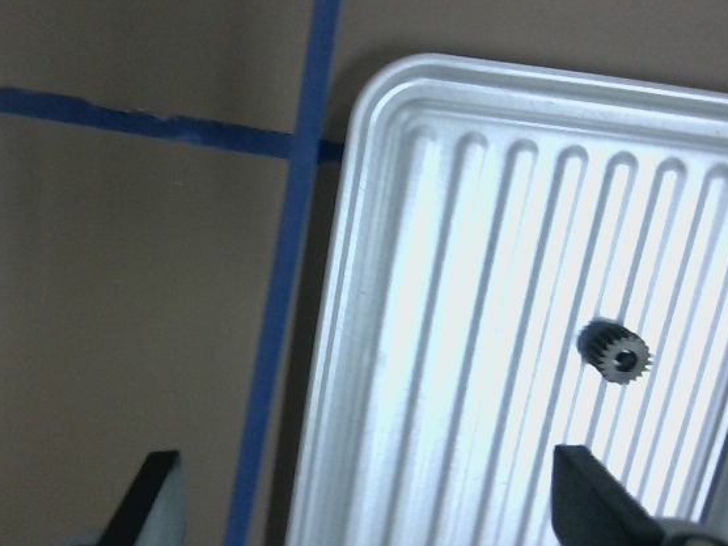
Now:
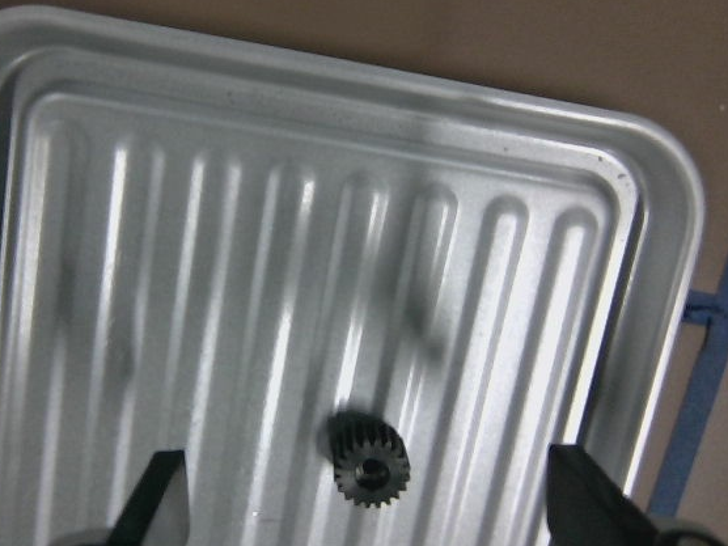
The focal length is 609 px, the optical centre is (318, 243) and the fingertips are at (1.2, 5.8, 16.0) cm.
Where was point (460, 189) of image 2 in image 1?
[687, 161]
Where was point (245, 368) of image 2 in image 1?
[529, 295]
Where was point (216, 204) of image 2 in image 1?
[519, 180]
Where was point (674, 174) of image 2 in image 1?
out of view
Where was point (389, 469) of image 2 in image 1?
[637, 357]
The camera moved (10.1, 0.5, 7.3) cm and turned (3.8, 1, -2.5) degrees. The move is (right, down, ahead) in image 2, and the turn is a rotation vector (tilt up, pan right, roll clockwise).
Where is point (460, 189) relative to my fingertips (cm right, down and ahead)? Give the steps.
In image 1: (687, 161)
Lens distortion: small
Without the rotation = (687, 161) rotated by (-3.8, -1, 2.5) degrees = (673, 218)
Disparity in x = 673 - 460 = 213 px
Pixels from centre = 673 - 318 = 355 px
Depth = (focal length × move right - pixels from centre × move ahead) / disparity = (609 × 10.1 - 355 × 7.3) / 213 = (6150.9 - 2591.5) / 213 = 3559.4 / 213 = 16.7 cm
Right of the camera = (x - centre x) × depth / focal length = (460 - 318) × 16.7 / 609 = 3.9 cm
Down from the camera = (y - centre y) × depth / focal length = (189 - 243) × 16.7 / 609 = -1.5 cm
Offset = (right, down, depth) - fingertips = (3.9, -1.5, 16.7) - (1.2, 5.8, 16.0) = (2.7, -7.3, 0.7) cm
Would the fingertips close on that exact spot? no
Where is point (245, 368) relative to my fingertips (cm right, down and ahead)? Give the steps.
In image 1: (529, 295)
Lens distortion: small
Without the rotation = (529, 295) rotated by (-3.8, -1, 2.5) degrees = (516, 345)
Disparity in x = 516 - 245 = 271 px
Pixels from centre = 516 - 318 = 198 px
Depth = (focal length × move right - pixels from centre × move ahead) / disparity = (609 × 10.1 - 198 × 7.3) / 271 = (6150.9 - 1445.4) / 271 = 4705.5 / 271 = 17.4 cm
Right of the camera = (x - centre x) × depth / focal length = (245 - 318) × 17.4 / 609 = -2.1 cm
Down from the camera = (y - centre y) × depth / focal length = (368 - 243) × 17.4 / 609 = 3.6 cm
Offset = (right, down, depth) - fingertips = (-2.1, 3.6, 17.4) - (1.2, 5.8, 16.0) = (-3.3, -2.2, 1.4) cm
Would the fingertips close on that exact spot? no
